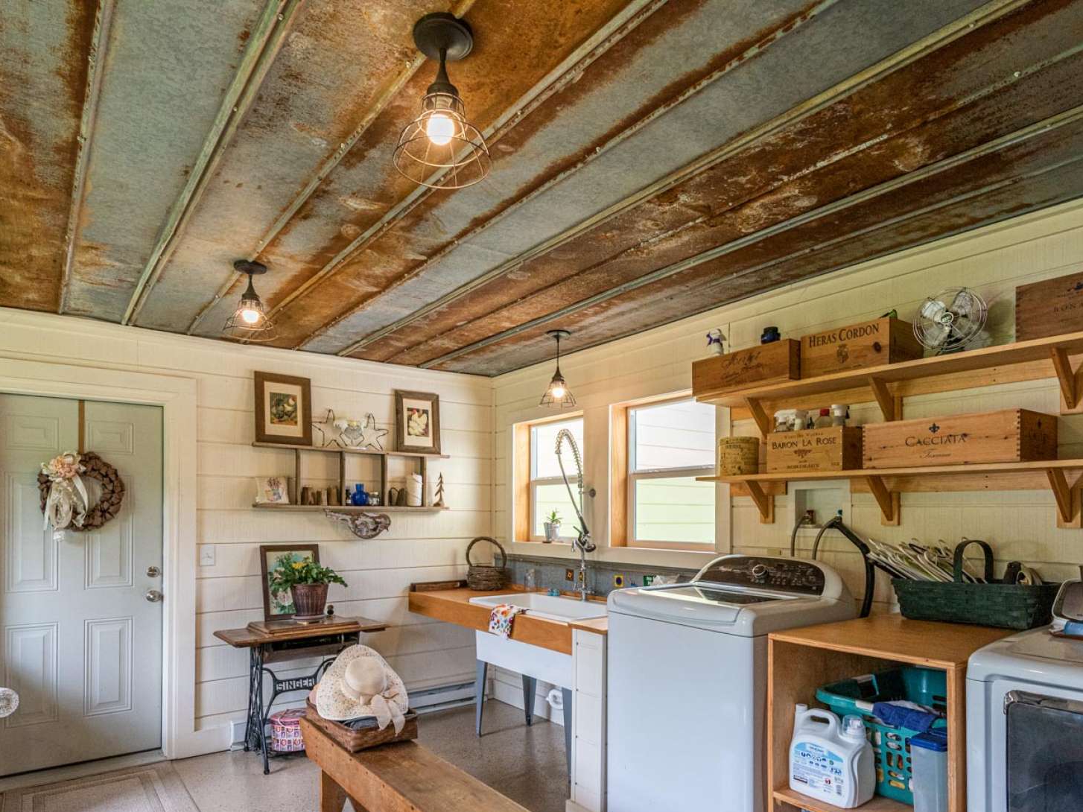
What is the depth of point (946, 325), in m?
2.32
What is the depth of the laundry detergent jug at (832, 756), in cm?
206.2
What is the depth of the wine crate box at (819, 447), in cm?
255.5
